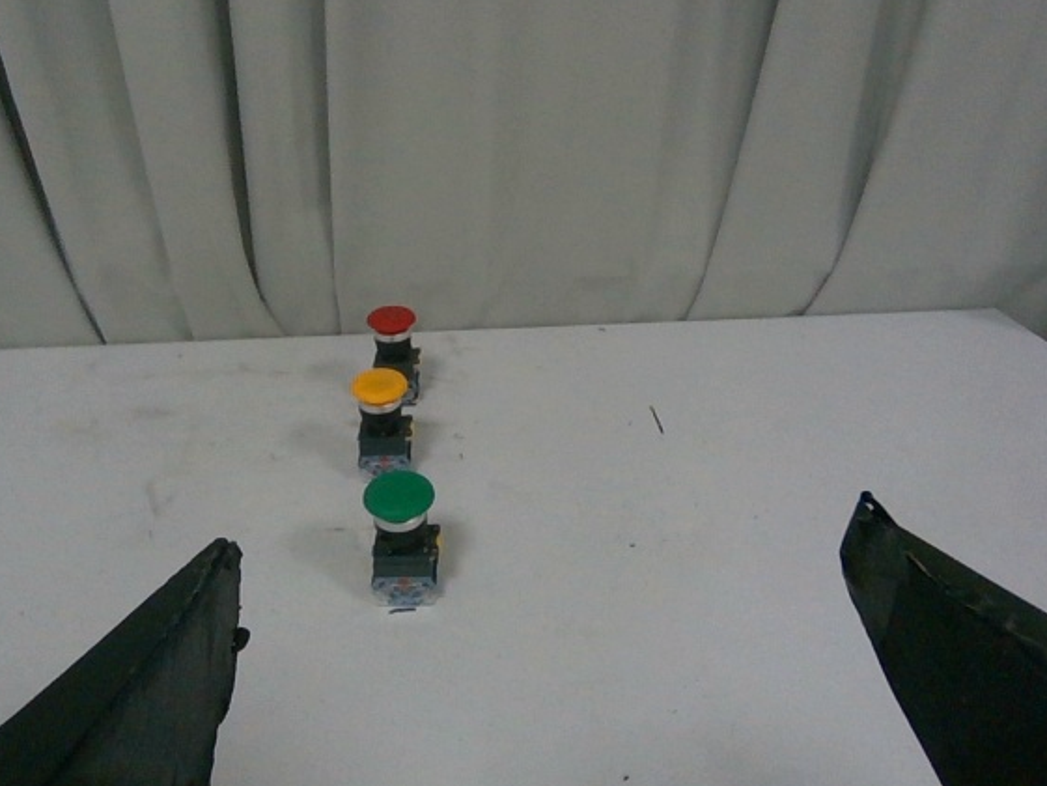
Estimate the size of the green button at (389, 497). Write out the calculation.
Actual span ~ 3.6 cm
Opposite edges: (364, 497), (433, 497)
Apparent span = 433 - 364 = 69 px
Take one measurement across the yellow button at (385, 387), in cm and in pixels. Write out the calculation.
Actual span ~ 3.6 cm
Opposite edges: (351, 387), (405, 387)
Apparent span = 405 - 351 = 54 px
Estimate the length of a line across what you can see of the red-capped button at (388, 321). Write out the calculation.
Actual span ~ 3.6 cm
Opposite edges: (368, 321), (415, 321)
Apparent span = 415 - 368 = 47 px
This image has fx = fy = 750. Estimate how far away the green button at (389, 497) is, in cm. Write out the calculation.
Distance = focal length * actual span / apparent span = 750 * 3.6 / 69 = 39.1 cm
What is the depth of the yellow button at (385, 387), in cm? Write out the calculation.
Distance = focal length * actual span / apparent span = 750 * 3.6 / 54 = 50.0 cm
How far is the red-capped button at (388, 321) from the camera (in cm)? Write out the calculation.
Distance = focal length * actual span / apparent span = 750 * 3.6 / 47 = 57.4 cm
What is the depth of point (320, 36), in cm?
55.4
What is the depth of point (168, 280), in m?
0.663
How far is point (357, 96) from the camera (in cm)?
56.9
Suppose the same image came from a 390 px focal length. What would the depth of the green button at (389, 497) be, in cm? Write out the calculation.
Distance = focal length * actual span / apparent span = 390 * 3.6 / 69 = 20.3 cm
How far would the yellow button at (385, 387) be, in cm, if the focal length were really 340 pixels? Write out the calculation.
Distance = focal length * actual span / apparent span = 340 * 3.6 / 54 = 22.7 cm
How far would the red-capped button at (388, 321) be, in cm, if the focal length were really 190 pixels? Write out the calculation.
Distance = focal length * actual span / apparent span = 190 * 3.6 / 47 = 14.6 cm
